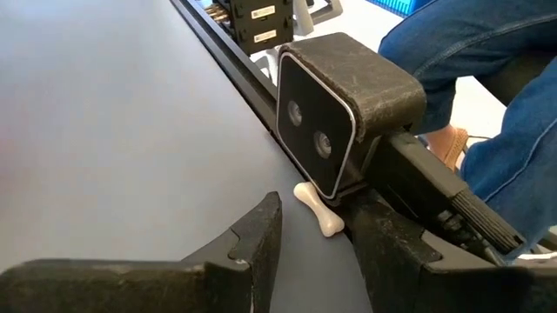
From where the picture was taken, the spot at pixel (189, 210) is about 12 centimeters away.
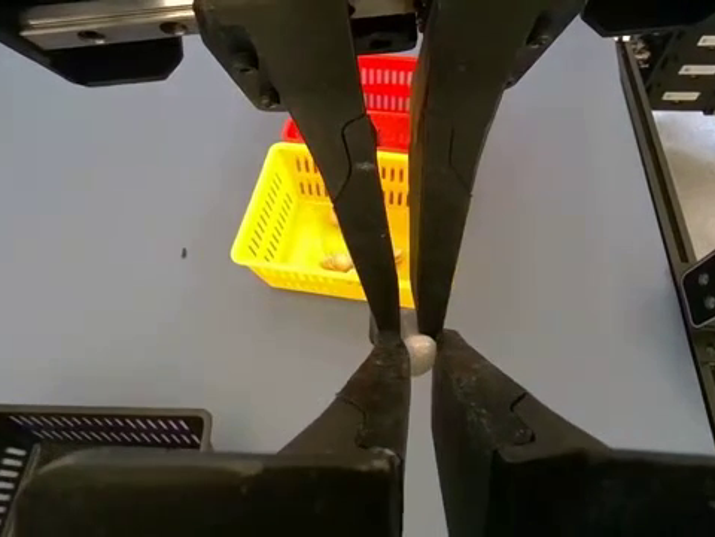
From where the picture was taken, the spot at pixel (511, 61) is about 9 centimeters away.
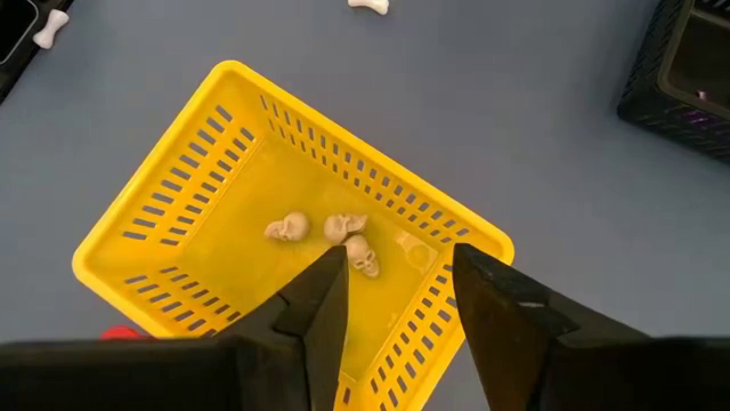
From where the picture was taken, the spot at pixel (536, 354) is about 6 centimeters away.
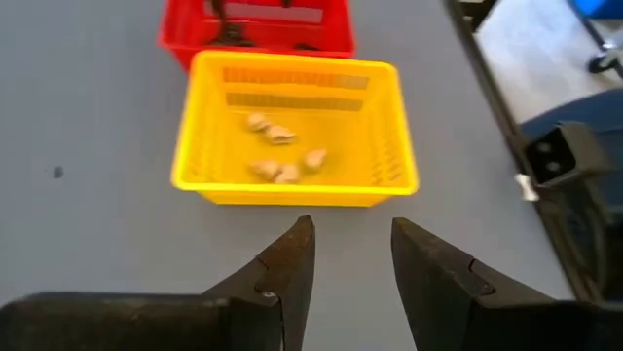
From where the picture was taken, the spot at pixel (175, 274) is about 22 centimeters away.
